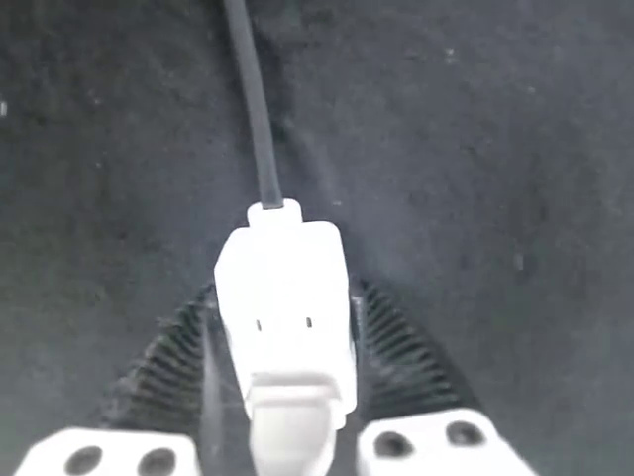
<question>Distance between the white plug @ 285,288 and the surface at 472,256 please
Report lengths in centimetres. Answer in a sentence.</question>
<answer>The distance from the white plug @ 285,288 to the surface at 472,256 is 5.3 centimetres.</answer>
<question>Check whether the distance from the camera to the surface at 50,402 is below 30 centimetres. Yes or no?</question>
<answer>yes</answer>
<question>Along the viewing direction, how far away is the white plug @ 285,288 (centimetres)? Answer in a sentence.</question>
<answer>Judging by eye, the white plug @ 285,288 is 10.5 centimetres from the camera.</answer>
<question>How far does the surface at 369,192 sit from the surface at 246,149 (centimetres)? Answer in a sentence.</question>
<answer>The segment joining the surface at 246,149 and the surface at 369,192 has a length of 3.3 centimetres.</answer>
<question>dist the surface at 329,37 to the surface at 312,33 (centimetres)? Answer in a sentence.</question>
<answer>Between the surface at 329,37 and the surface at 312,33, the distance is 0.4 centimetres.</answer>
